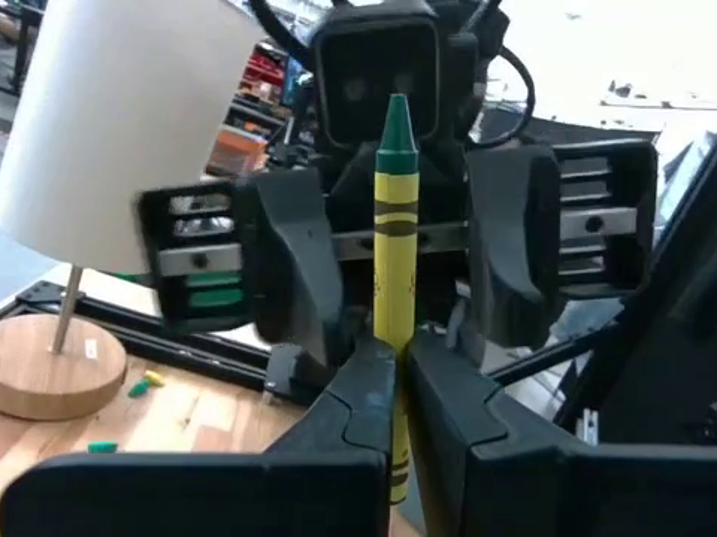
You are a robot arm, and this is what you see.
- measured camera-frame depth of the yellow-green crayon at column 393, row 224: 9.7 cm.
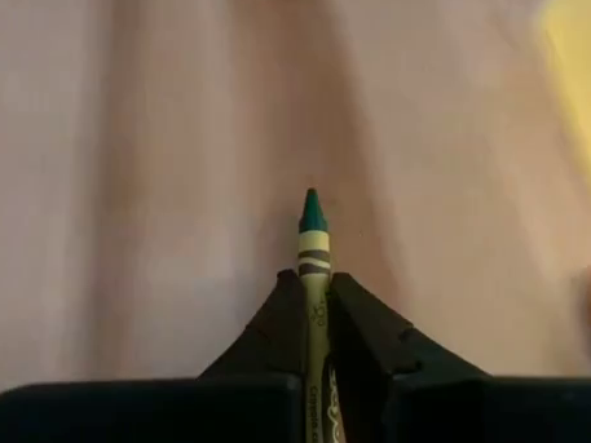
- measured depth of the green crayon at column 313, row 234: 10.8 cm.
